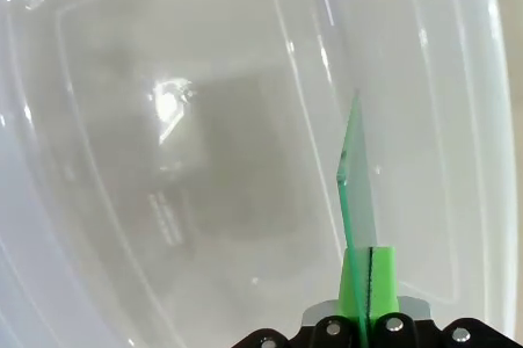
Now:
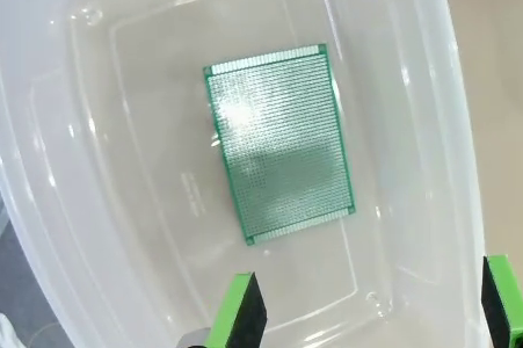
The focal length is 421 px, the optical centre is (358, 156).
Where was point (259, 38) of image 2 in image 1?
[237, 25]
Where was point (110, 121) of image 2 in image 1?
[56, 132]
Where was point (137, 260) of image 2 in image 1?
[99, 299]
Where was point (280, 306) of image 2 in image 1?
hidden
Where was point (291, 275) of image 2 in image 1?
[278, 300]
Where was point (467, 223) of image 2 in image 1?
[491, 239]
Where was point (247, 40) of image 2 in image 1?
[223, 26]
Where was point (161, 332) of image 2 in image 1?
out of view
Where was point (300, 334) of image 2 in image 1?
out of view
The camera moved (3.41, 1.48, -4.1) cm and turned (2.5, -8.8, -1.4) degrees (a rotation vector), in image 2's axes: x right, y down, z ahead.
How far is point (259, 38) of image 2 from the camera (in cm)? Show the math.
In image 1: (237, 25)
Lens distortion: too large to triangulate
Estimated depth ≈ 25.3 cm
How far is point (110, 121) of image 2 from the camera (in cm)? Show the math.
In image 1: (56, 132)
Lens distortion: too large to triangulate
Estimated depth ≈ 22.7 cm
